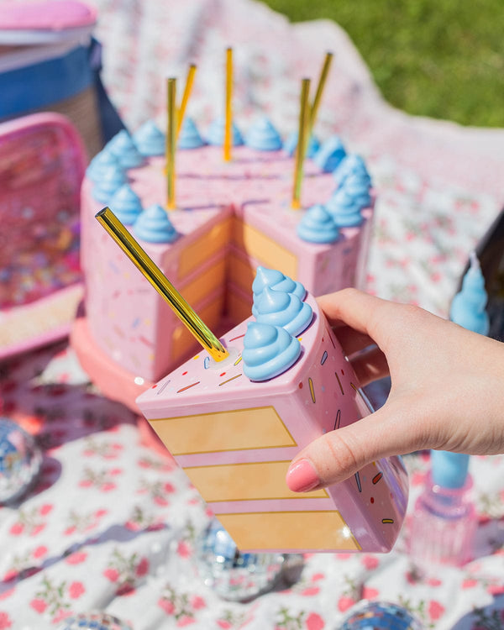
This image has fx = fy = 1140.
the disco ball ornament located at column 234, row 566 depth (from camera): 30 in.
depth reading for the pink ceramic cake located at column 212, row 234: 33 in.
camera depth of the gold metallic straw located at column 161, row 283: 22 in.
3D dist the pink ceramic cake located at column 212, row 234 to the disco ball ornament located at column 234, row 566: 9 in.
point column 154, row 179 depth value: 34 in.
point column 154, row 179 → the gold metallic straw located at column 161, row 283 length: 13 in.
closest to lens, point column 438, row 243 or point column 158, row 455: Point column 158, row 455.
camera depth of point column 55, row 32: 36 in.
